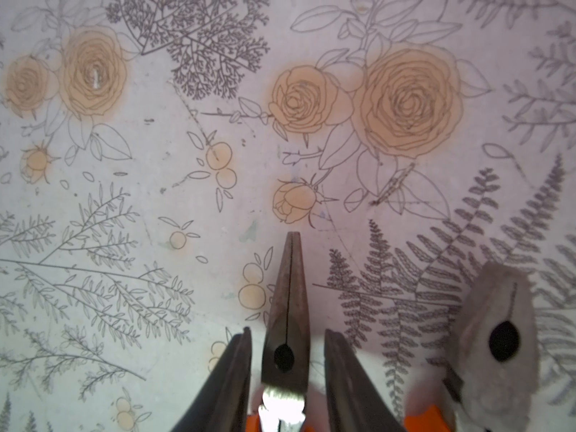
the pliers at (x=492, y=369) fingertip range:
0.07 m
